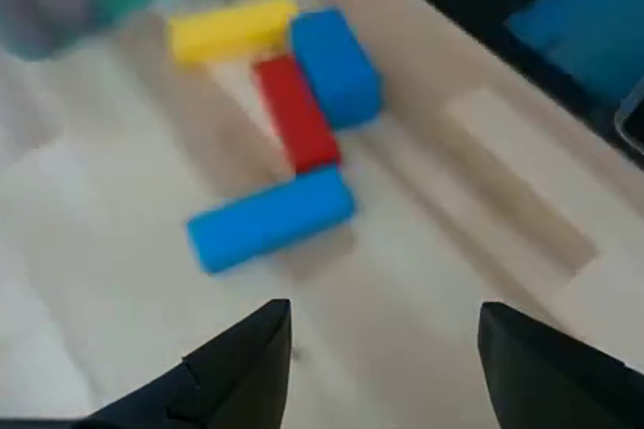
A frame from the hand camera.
- Is the long blue oblong block at 279,216 wider than 0.5 inches in width?
= yep
- Is the red block at 299,123 thinner than 0.47 inches in width?
= nope
- To place the long blue oblong block at 279,216 at the yellow block at 240,28, would a person move it down or up in the picture?
= up
